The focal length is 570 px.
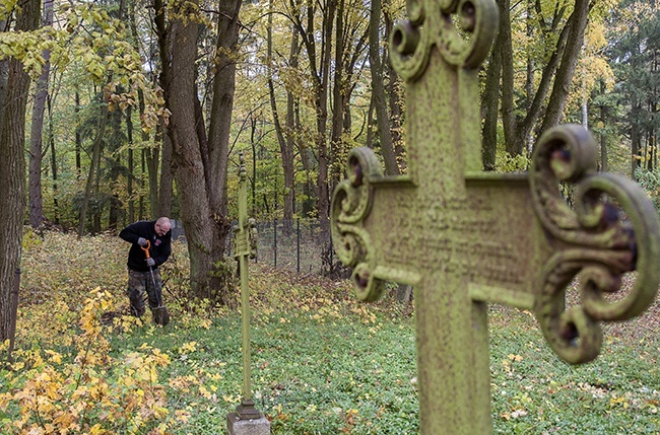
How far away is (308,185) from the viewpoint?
35344 millimetres

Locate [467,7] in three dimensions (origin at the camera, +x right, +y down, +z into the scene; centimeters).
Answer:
(46, -70, 190)

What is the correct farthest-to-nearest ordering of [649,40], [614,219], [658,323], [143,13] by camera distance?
[649,40]
[143,13]
[658,323]
[614,219]

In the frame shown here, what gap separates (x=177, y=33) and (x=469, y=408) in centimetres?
974

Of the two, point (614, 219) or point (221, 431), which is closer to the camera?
point (614, 219)

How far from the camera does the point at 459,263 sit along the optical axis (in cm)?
200

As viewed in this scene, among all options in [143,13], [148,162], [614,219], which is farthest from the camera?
[148,162]

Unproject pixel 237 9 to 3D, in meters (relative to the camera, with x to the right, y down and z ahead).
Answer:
(-1.76, -3.95, 10.77)

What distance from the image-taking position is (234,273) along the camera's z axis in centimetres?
1112

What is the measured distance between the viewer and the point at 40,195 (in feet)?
68.3

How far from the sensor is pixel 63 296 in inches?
456

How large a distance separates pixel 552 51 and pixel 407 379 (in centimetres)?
777

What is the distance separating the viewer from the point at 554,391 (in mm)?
6418

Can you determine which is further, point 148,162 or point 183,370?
point 148,162

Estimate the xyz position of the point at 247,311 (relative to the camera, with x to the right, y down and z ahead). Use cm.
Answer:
(-77, 88, 530)

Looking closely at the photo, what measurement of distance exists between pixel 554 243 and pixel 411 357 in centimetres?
648

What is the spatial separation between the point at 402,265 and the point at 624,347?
851 centimetres

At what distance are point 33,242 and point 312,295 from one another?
8482mm

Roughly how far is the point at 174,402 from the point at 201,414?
42 cm

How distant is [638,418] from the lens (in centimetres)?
547

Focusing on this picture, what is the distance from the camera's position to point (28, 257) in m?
16.2

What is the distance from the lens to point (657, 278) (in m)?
1.36

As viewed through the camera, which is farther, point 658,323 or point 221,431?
point 658,323
